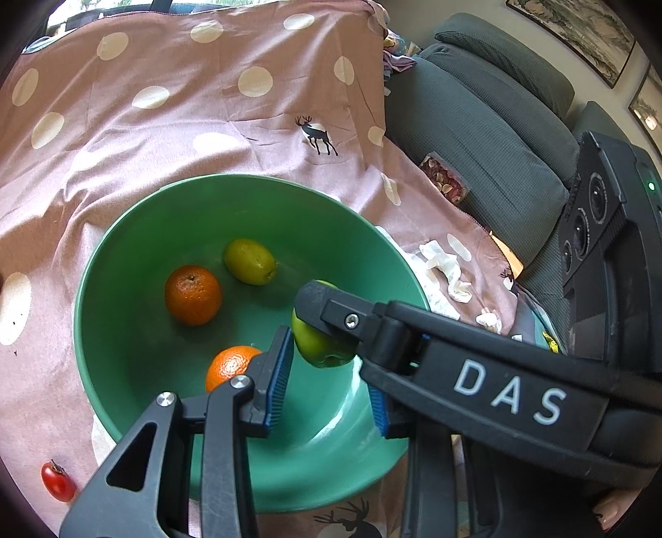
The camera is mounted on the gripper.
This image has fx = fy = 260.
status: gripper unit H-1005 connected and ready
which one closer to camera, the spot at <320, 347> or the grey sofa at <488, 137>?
The spot at <320, 347>

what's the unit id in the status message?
H-1005

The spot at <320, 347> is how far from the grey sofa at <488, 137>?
684 millimeters

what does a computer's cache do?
it keeps often-used data close at hand so the computer can get to it faster.

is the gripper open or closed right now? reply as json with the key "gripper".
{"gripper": "open"}

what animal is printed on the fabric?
a dark deer with antlers

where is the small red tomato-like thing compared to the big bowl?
it's on the cloth, outside the bowl and near its lower left side.

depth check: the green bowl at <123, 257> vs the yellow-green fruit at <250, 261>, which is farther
The yellow-green fruit

